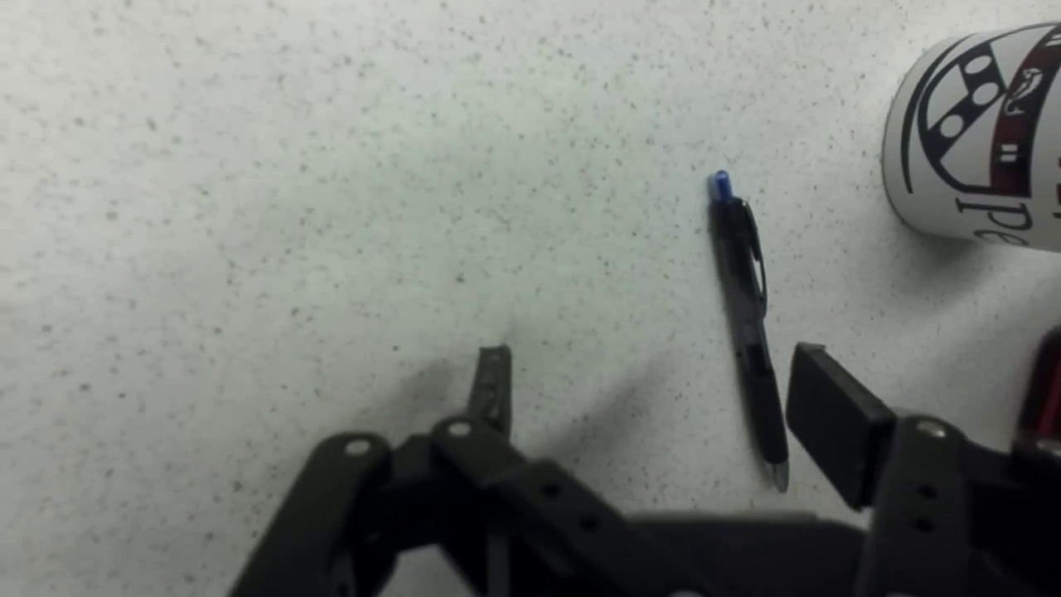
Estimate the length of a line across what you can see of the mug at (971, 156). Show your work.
Actual size ≈ 7.6 cm
Endpoints: (971, 34), (971, 240)
Size in the image = 240 - 34 = 206 px
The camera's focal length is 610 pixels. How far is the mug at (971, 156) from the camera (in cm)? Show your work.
Distance = focal length × actual size / size in the image = 610 × 7.6 / 206 = 22.5 cm
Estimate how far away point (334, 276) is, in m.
0.170
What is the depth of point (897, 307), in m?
0.267
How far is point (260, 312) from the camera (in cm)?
16.5
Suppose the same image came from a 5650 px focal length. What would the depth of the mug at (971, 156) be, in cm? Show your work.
Distance = focal length × actual size / size in the image = 5650 × 7.6 / 206 = 208.4 cm
